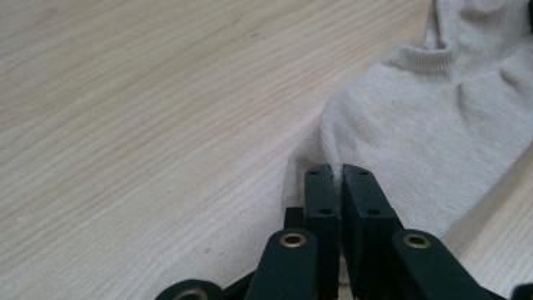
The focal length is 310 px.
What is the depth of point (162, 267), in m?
0.13
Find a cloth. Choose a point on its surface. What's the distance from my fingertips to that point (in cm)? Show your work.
Where the fingertips would meet: at (332, 194), depth ≈ 11.4 cm
Cloth: at (434, 121), depth ≈ 16.5 cm
Forward = object depth − fingertip depth = 16.5 − 11.4 = 5.1 cm
Right of the fingertips ≈ 5.8 cm
Down from the fingertips ≈ -3.5 cm
Straight-line distance = √(forward² + right² + down²) = √(5.1² + 5.8² + (-3.5)²) = 8.5 cm
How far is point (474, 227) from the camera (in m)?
0.14
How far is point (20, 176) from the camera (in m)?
0.15
